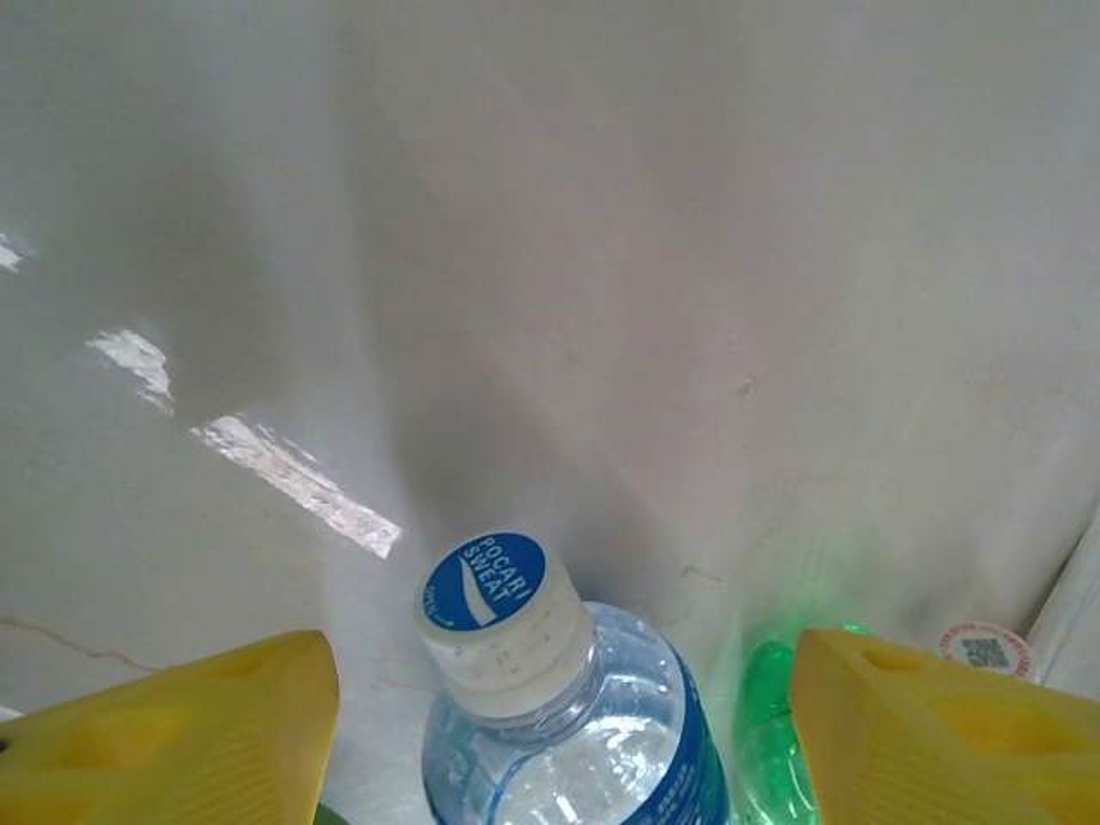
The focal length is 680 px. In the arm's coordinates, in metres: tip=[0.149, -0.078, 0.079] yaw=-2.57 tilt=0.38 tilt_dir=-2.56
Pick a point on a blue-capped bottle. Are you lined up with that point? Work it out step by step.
Blue-capped bottle: pixel (518, 660)
Going straight down, the gripper lands at: (451, 453)
Offset right in the picture ≈ -0.001 m
Offset up in the picture ≈ -0.017 m
Picture right, in the arm's axes = (cos(yaw), sin(yaw)) = (cos(-2.57), sin(-2.57)) = (-0.841, -0.541)
Picture up, in the arm's axes = (-sin(yaw), cos(yaw)) = (0.541, -0.841)
Move = offset right × picture right + offset up × picture up = -0.001 × (-0.841, -0.541) + (-0.017) × (0.541, -0.841) = (-0.008, 0.015) m
Target = tip + move = (0.149, -0.078) + (-0.008, 0.015) = (0.141, -0.063) m
Distance to move = √((-0.008)² + 0.015²) = 0.017 m
Lined up (within 0.02 m)? 0.017 < 0.02, so yes
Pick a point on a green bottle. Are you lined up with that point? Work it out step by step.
Green bottle: pixel (774, 724)
Going straight down, the gripper lands at: (451, 453)
Offset right in the picture ≈ 0.078 m
Offset up in the picture ≈ -0.089 m
Picture right, in the arm's axes = (cos(yaw), sin(yaw)) = (cos(-2.57), sin(-2.57)) = (-0.841, -0.541)
Picture up, in the arm's axes = (-sin(yaw), cos(yaw)) = (0.541, -0.841)
Move = offset right × picture right + offset up × picture up = 0.078 × (-0.841, -0.541) + (-0.089) × (0.541, -0.841) = (-0.114, 0.033) m
Target = tip + move = (0.149, -0.078) + (-0.114, 0.033) = (0.035, -0.045) m
Distance to move = √((-0.114)² + 0.033²) = 0.119 m
Lined up (within 0.02 m)? 0.119 ≥ 0.02, so no
